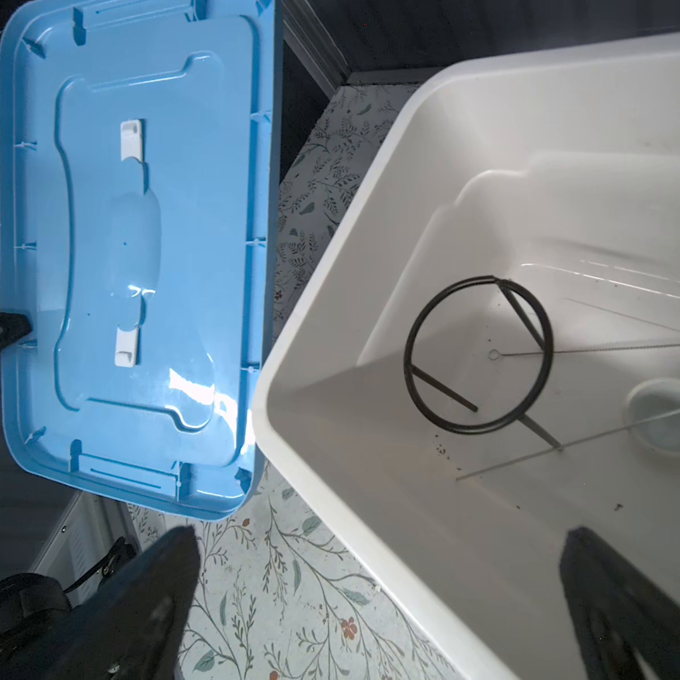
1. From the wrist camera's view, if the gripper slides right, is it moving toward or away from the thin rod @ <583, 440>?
Toward
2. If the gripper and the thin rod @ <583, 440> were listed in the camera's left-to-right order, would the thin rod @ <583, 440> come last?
Yes
